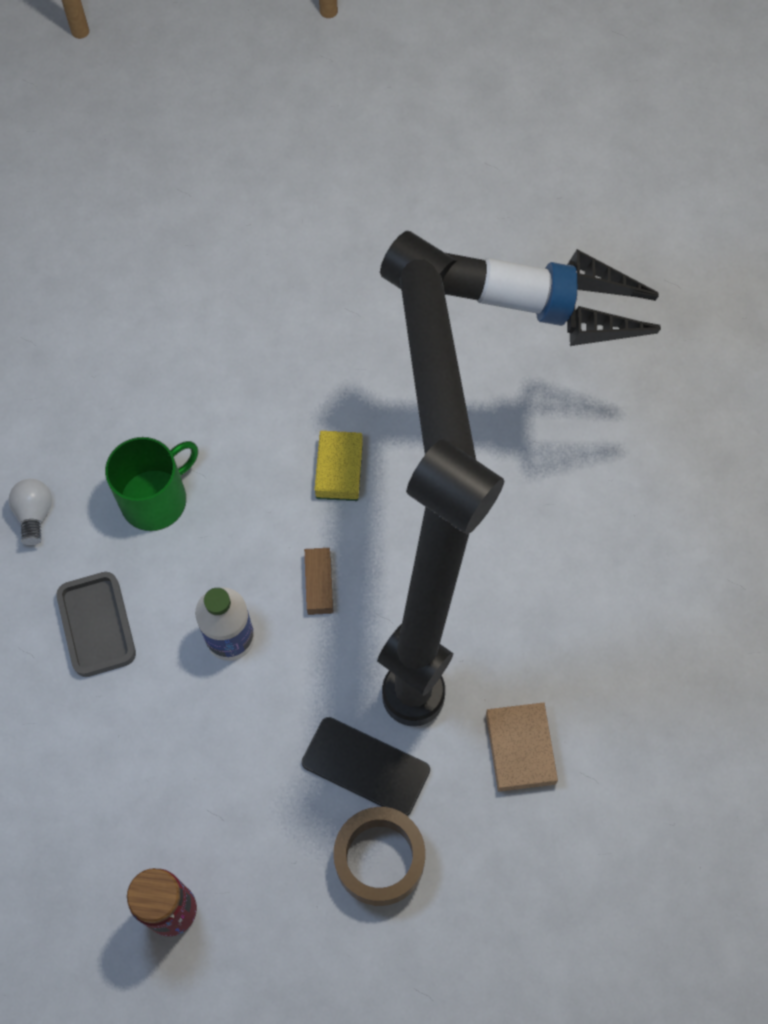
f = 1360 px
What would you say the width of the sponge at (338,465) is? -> Probably around 6 cm.
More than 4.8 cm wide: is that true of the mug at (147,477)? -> yes
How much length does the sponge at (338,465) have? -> About 9 cm.
